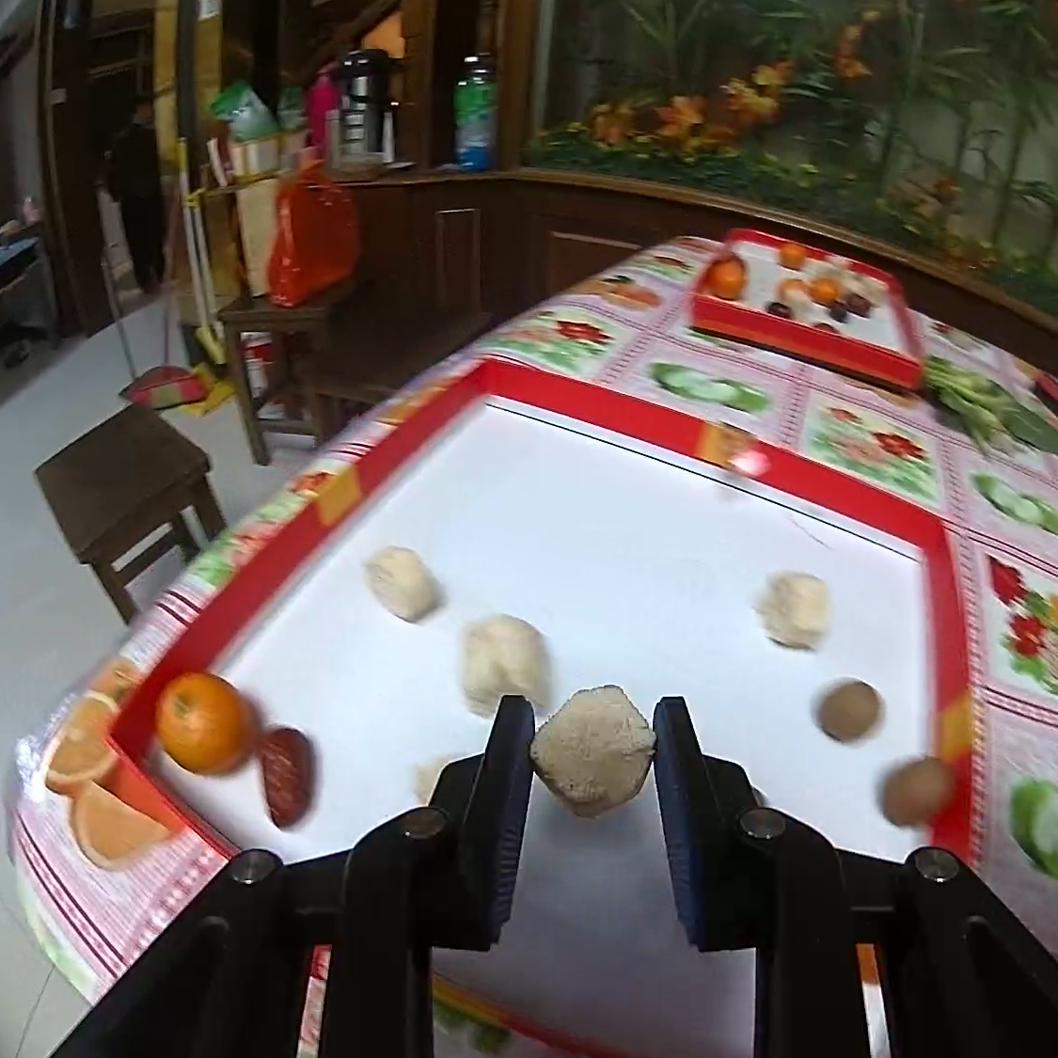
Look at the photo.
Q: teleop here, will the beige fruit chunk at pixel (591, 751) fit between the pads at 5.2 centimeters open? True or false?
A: true
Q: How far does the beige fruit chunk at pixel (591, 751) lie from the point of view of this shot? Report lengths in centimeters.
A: 10.9 centimeters
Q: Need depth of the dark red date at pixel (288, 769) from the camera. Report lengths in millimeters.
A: 128 millimeters
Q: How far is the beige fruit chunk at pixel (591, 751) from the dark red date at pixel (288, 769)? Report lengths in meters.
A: 0.082 meters
